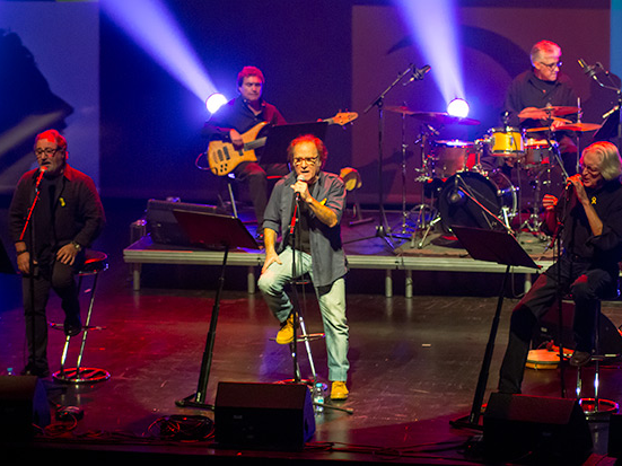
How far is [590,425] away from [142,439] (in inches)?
107

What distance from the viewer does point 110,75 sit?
84.7ft

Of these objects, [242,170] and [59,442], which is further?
[242,170]

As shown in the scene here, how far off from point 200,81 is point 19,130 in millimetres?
3011

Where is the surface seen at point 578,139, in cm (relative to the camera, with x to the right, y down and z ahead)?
(273, -96, 1858)

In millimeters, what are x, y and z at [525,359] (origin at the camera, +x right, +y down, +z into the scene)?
(1256, 740, 10657)

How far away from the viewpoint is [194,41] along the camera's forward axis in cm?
2516

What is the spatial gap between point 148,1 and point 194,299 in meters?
9.63

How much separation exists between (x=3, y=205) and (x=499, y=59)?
7762 mm

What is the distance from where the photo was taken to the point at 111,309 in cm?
1556

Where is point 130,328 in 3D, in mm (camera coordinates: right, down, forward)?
(-1426, 757, 14366)

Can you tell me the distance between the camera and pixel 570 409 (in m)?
8.35

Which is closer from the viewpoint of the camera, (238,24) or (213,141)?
(213,141)

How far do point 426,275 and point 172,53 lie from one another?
9.02 m

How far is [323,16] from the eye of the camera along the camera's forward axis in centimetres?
2438

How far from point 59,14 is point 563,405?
1850 centimetres

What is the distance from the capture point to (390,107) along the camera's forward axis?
1765 cm

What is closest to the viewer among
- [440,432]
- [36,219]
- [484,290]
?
[440,432]

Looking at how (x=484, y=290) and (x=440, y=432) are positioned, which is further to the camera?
(x=484, y=290)

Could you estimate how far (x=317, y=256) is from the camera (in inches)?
436

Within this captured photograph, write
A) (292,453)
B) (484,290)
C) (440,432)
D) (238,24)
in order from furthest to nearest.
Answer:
1. (238,24)
2. (484,290)
3. (440,432)
4. (292,453)

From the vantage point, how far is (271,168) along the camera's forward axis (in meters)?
18.5

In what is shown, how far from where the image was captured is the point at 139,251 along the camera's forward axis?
17.0m
